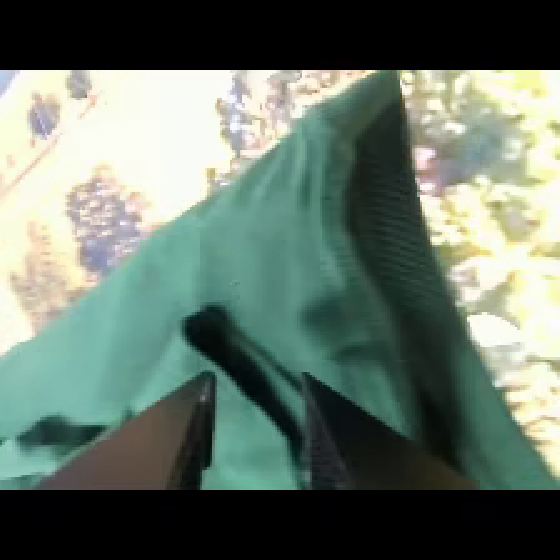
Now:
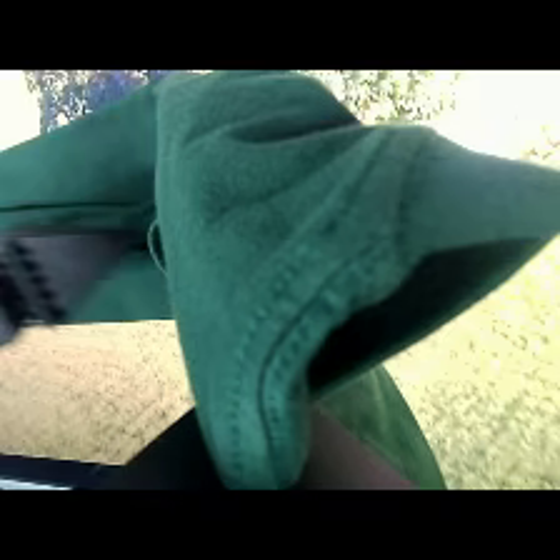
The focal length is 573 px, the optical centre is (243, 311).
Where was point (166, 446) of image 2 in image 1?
on the gripper
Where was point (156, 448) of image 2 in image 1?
on the gripper
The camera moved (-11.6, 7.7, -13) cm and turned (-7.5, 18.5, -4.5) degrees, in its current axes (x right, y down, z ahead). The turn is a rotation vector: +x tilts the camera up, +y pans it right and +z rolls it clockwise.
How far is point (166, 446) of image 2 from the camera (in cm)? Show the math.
In image 1: it moves with the camera, so can't triangulate
Estimated depth ≈ 13.4 cm
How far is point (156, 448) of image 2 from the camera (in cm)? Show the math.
In image 1: it moves with the camera, so can't triangulate
Estimated depth ≈ 13.3 cm
